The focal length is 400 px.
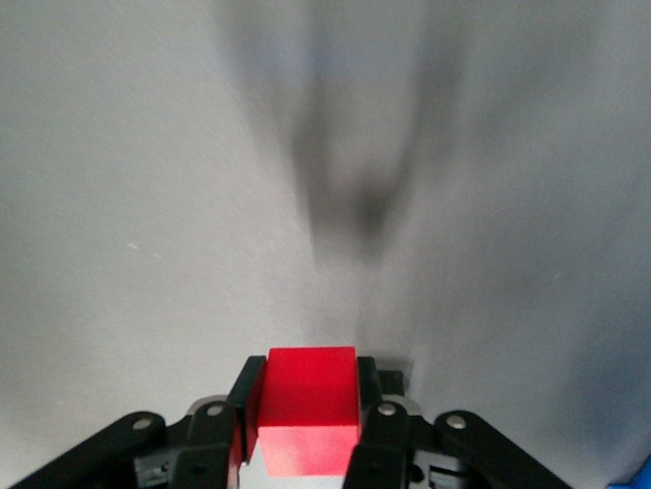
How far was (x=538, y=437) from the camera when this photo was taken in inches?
11.51

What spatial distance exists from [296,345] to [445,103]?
0.159 metres

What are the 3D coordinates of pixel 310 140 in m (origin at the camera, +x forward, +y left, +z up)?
(0.167, 0.007, 0.045)

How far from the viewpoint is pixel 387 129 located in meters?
0.164

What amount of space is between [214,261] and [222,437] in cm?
11.3

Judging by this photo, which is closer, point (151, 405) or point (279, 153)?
point (279, 153)

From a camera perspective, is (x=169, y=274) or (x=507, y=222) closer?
(x=507, y=222)

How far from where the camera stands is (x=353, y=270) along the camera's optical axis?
207mm

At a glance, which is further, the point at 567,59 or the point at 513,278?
the point at 513,278

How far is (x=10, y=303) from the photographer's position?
0.224m

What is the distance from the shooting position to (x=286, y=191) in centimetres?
18.2

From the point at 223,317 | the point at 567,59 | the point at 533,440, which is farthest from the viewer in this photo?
the point at 533,440

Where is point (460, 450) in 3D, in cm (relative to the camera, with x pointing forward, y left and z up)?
(9.9, -3.3, -5.2)

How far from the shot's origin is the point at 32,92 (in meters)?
0.158

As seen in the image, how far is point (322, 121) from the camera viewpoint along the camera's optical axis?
16.2 cm

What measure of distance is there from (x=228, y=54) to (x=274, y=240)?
0.086 meters

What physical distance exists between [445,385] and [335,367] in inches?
5.65

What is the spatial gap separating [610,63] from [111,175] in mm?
211

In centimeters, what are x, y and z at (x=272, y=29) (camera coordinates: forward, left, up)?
(14.4, 2.1, 8.0)

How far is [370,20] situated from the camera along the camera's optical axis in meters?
0.141

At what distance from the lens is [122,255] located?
20.3cm

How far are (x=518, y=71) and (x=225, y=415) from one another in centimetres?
16.0

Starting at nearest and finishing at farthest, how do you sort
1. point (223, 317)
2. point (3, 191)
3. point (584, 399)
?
point (3, 191) → point (223, 317) → point (584, 399)
